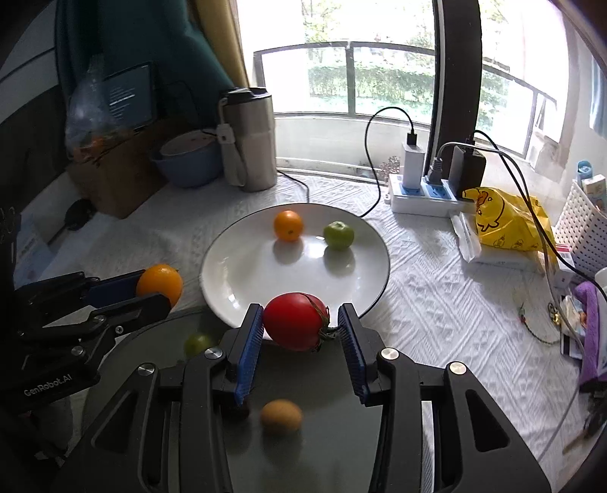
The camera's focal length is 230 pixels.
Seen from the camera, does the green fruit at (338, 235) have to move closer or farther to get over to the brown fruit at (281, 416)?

closer

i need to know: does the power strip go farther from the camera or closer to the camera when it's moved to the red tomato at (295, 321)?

closer

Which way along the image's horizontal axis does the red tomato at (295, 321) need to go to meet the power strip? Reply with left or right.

right

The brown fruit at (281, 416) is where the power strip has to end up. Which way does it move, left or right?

left

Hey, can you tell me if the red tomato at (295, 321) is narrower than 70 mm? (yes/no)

Yes

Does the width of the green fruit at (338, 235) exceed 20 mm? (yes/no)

Yes

